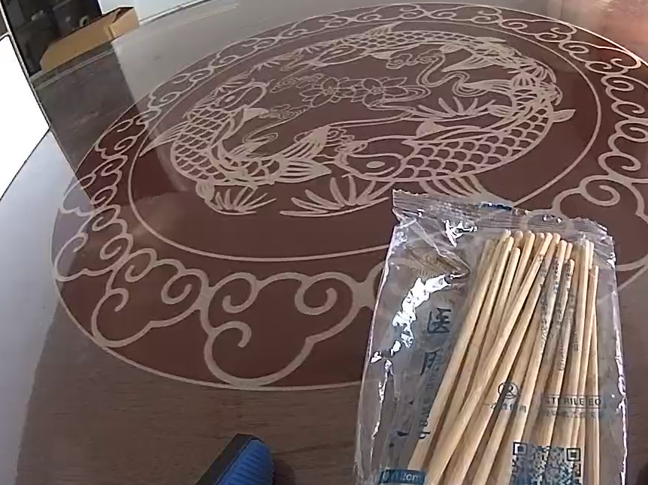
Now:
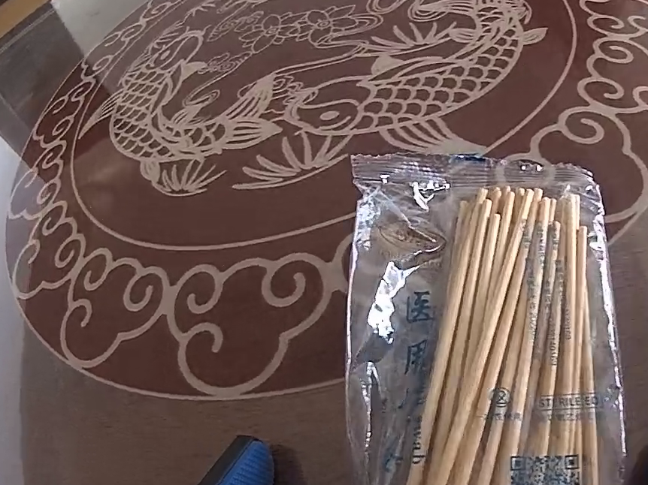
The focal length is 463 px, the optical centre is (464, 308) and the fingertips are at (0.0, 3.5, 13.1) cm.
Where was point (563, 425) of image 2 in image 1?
[567, 421]
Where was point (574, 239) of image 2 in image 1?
[586, 275]
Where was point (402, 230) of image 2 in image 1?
[431, 256]
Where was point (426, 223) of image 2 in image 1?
[453, 255]
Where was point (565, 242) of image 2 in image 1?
[578, 276]
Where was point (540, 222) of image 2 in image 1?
[556, 258]
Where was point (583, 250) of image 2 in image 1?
[594, 283]
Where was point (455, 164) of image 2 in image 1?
[484, 210]
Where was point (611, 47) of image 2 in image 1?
[631, 128]
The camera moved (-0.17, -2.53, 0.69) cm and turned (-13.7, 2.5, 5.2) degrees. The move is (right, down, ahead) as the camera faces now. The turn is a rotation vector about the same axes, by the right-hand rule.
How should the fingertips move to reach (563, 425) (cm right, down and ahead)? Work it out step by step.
Match in image 1: (567, 421)
Lens distortion: small
Without the rotation = (567, 421) rotated by (13.7, -2.5, -5.2) degrees = (548, 299)
Shift in y = 299 - 425 = -126 px
Pixels from centre = 299 - 308 = -9 px
Depth = (focal length × move down - pixels from centre × move ahead) / shift = (463 × (-2.53) - (-9) × 0.69) / (-126) = (-1171.39 - (-6.21)) / (-126) = -1165.18 / (-126) = 9.2 cm
Right of the camera = (x - centre x) × depth / focal length = (563 - 464) × 9.2 / 463 = 2.0 cm
Down from the camera = (y - centre y) × depth / focal length = (425 - 308) × 9.2 / 463 = 2.3 cm
From the fingertips = (right, down, depth) - fingertips = (2.0, 2.3, 9.2) - (0.0, 3.5, 13.1) = (2.0, -1.2, -3.9) cm
Would closing now pinch that exact spot? no
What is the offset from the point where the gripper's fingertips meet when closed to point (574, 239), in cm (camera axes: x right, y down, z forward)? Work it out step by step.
Match in image 1: (586, 275)
Lens distortion: small
Without the rotation = (586, 275) rotated by (13.7, -2.5, -5.2) degrees = (561, 150)
Shift in y = 150 - 239 = -89 px
Pixels from centre = 150 - 308 = -158 px
Depth = (focal length × move down - pixels from centre × move ahead) / shift = (463 × (-2.53) - (-158) × 0.69) / (-89) = (-1171.39 - (-109.02)) / (-89) = -1062.37 / (-89) = 11.9 cm
Right of the camera = (x - centre x) × depth / focal length = (574 - 464) × 11.9 / 463 = 2.8 cm
Down from the camera = (y - centre y) × depth / focal length = (239 - 308) × 11.9 / 463 = -1.8 cm
From the fingertips = (right, down, depth) - fingertips = (2.8, -1.8, 11.9) - (0.0, 3.5, 13.1) = (2.8, -5.3, -1.2) cm
Would closing now pinch that exact spot? no
